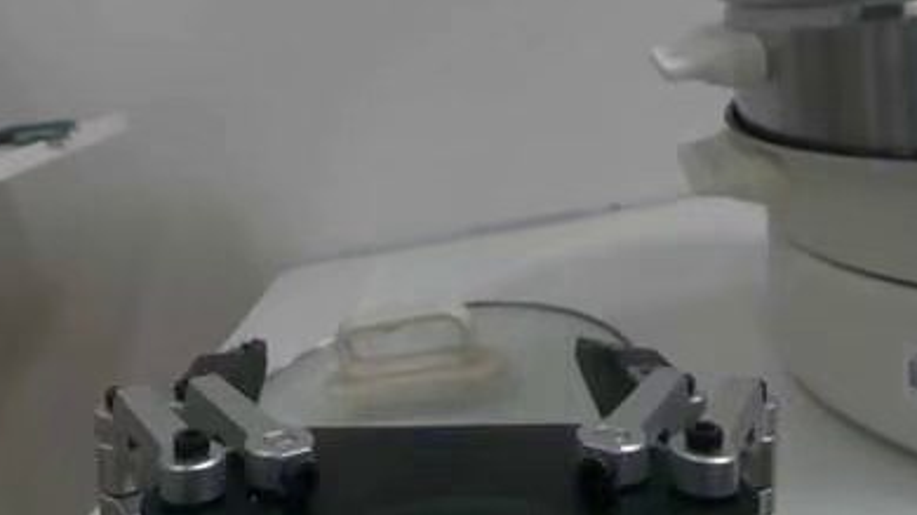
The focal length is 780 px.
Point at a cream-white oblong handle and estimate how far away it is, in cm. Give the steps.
Pixel: (718, 55)
Opposite edges: (652, 56), (765, 56)
Size in pixels = 765 - 652 = 113 px
Actual size ~ 5.5 cm
Distance = focal length * actual size / size in pixels = 780 * 5.5 / 113 = 38.0 cm
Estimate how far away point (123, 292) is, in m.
0.899
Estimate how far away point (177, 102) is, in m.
0.829
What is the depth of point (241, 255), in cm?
86.3
